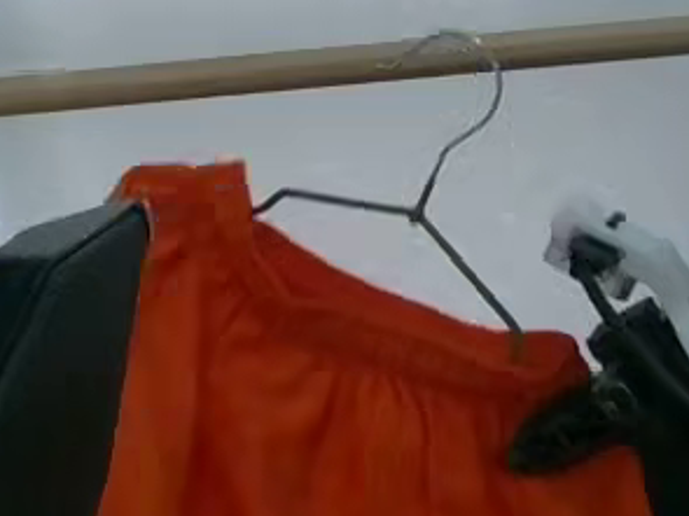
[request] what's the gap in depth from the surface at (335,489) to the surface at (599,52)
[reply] 8.0 inches.
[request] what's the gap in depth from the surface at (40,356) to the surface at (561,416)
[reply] 13.2 inches.
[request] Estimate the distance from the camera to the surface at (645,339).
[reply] 15.2 inches.
